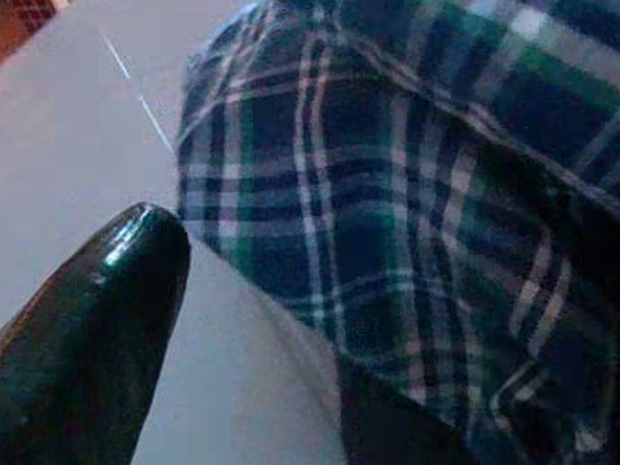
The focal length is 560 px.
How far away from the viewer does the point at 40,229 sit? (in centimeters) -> Looks like 20.7 centimeters.
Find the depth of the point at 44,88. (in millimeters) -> Looks like 274 millimeters.
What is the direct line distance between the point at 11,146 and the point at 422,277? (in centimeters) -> It comes to 21.8 centimeters.
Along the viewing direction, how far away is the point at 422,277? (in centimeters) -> It's roughly 9.4 centimeters from the lens.
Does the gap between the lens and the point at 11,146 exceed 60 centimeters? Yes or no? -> no
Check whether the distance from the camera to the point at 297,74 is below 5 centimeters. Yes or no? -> no
